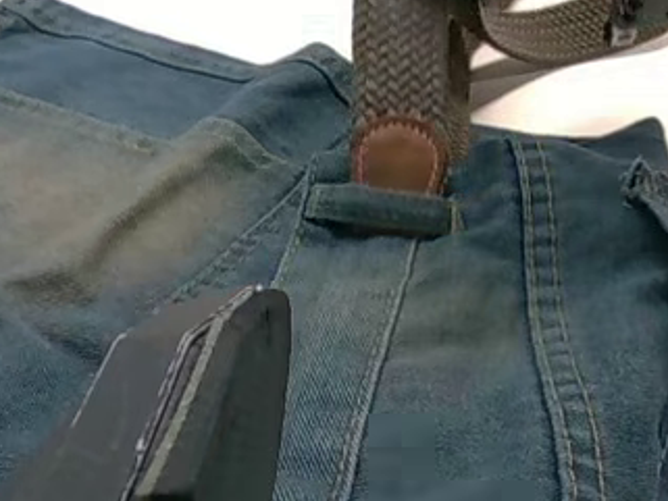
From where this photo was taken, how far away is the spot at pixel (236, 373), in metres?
Depth: 0.074 m.

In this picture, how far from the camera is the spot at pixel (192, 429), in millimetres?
It's 65 mm away.

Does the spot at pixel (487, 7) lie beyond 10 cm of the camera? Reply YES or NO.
YES

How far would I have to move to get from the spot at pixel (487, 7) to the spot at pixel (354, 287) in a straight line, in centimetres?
The distance is about 11.2 cm.

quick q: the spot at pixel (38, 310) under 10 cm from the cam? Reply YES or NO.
NO

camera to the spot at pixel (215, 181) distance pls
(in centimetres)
Its depth is about 31.1 cm.

